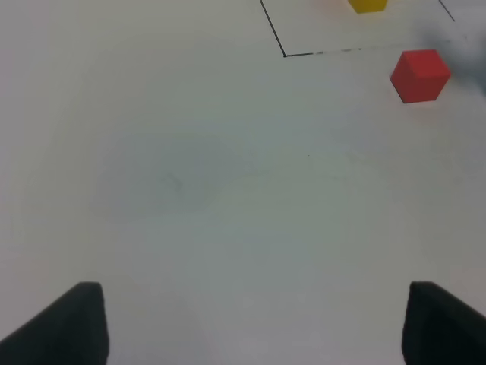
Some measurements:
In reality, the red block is 0.059 m wide.
